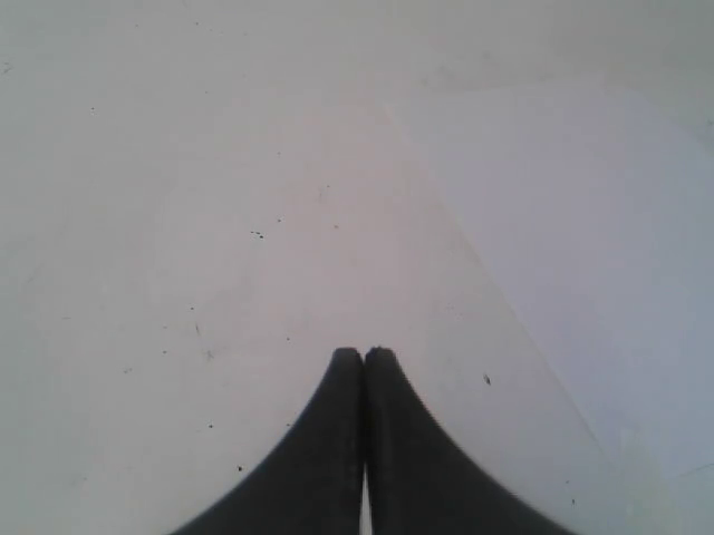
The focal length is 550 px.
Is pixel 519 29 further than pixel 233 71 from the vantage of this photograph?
Yes

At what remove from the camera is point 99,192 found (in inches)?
12.81

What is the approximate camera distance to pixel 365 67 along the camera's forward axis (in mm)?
452

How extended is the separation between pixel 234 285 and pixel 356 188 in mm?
104

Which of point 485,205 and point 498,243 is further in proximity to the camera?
point 485,205

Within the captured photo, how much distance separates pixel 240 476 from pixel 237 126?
0.790 ft

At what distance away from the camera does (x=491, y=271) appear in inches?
11.91

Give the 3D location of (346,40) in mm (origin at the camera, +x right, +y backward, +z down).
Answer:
(-8, -481, -176)

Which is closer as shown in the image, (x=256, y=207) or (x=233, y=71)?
(x=256, y=207)

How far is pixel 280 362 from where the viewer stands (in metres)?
0.254

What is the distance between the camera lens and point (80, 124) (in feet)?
1.218

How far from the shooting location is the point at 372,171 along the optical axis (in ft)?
1.171

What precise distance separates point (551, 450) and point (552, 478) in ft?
0.039

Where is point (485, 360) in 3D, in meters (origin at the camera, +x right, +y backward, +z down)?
(0.062, -0.262, 0.056)

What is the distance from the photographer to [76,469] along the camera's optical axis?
0.216 m

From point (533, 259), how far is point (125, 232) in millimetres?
228

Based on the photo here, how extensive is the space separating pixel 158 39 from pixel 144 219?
22.3 centimetres

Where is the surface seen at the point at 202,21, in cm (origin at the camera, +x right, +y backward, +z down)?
(-13.6, -49.2, -19.7)

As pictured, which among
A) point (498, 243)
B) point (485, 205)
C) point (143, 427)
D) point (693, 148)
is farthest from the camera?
point (693, 148)

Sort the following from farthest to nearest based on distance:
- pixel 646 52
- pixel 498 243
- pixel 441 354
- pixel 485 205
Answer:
1. pixel 646 52
2. pixel 485 205
3. pixel 498 243
4. pixel 441 354

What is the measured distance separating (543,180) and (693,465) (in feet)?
0.617

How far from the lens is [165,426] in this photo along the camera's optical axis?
9.05 inches

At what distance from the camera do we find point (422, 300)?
0.285 metres
